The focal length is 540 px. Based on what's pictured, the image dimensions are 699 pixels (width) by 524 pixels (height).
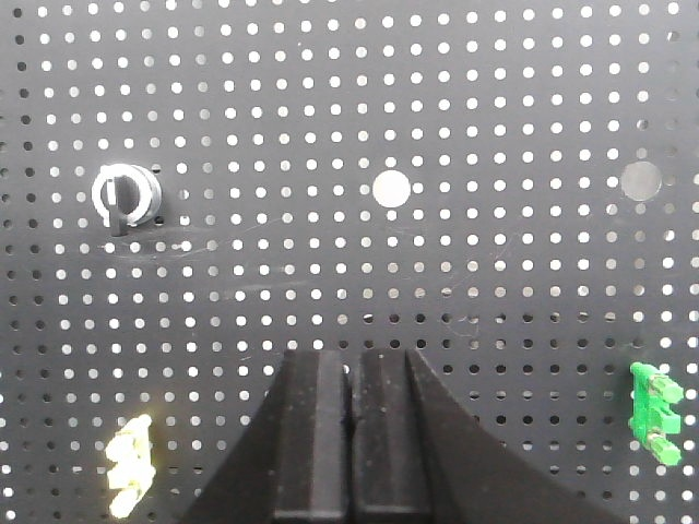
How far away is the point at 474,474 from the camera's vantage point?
70mm

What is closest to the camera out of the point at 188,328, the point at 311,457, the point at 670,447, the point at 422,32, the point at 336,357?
the point at 311,457

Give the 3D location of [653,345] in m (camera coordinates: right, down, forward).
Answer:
(0.179, 0.058, 0.320)

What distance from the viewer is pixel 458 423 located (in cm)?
8.5

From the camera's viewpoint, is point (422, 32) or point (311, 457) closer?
point (311, 457)

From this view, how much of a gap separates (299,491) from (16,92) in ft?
1.142

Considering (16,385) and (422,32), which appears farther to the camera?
(16,385)

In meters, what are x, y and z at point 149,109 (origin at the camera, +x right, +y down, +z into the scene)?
(-0.120, -0.083, 0.327)

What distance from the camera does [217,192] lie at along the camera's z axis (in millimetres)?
329

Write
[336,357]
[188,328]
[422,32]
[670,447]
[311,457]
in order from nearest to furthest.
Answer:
[311,457]
[336,357]
[670,447]
[422,32]
[188,328]

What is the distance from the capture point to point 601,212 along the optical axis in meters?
0.316

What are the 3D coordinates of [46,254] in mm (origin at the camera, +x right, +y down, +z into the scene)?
(-187, 5, 337)

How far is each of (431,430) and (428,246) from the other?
24.5cm

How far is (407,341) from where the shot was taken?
1.077 ft

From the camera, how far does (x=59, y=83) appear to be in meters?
0.329

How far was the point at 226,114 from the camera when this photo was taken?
324 millimetres

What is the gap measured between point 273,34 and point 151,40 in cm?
7.4

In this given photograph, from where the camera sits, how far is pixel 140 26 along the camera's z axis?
323 millimetres

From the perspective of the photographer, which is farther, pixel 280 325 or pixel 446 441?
pixel 280 325

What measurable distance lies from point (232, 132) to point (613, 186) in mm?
225

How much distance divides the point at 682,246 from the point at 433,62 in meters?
0.179

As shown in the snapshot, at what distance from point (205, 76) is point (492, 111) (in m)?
0.170

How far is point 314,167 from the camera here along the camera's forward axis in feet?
1.061
